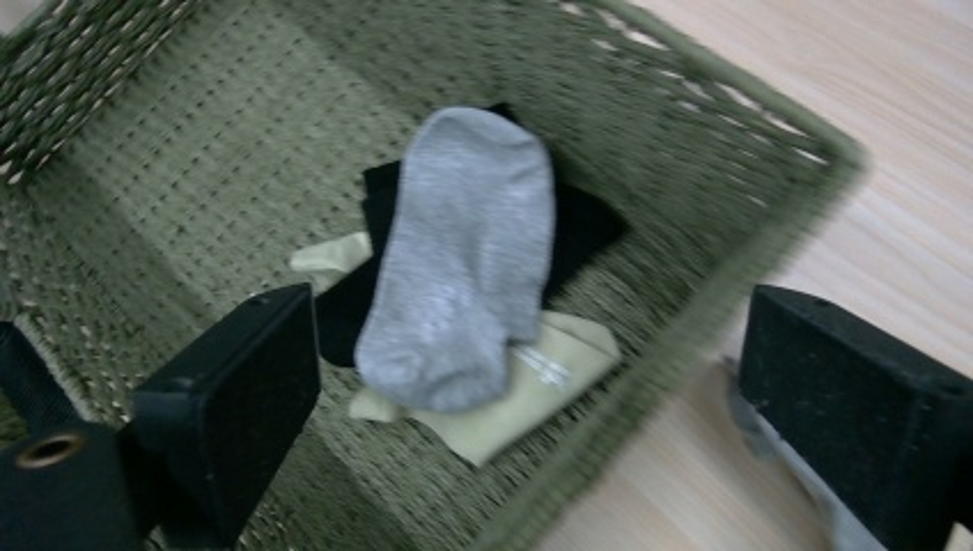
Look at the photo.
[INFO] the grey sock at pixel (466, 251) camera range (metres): 0.227
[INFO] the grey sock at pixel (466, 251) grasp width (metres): 0.076
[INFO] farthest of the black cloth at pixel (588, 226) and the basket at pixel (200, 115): basket
